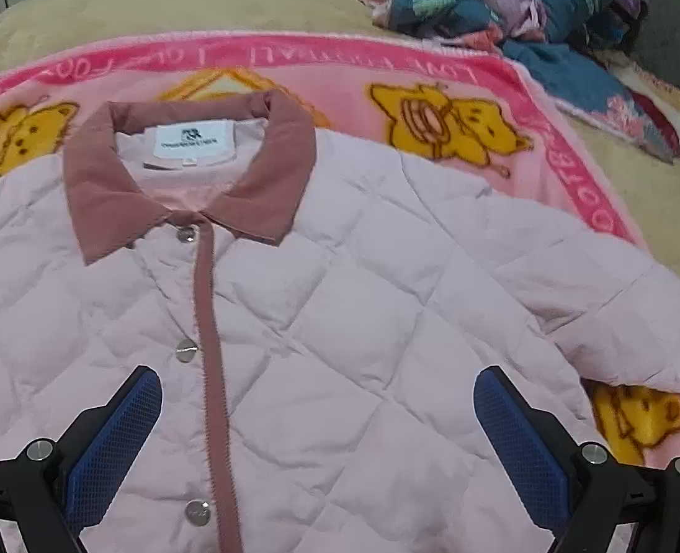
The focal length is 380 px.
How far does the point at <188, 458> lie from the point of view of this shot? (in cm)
about 18.5 cm
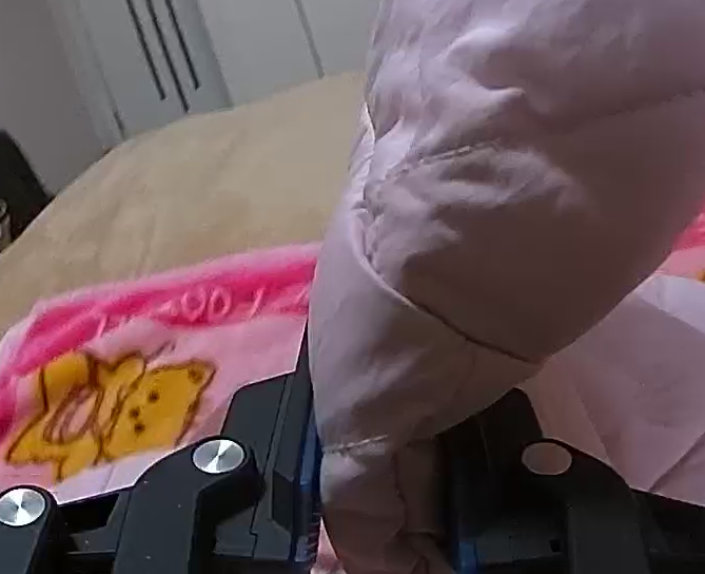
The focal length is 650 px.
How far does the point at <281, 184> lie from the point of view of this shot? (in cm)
about 105.5 cm
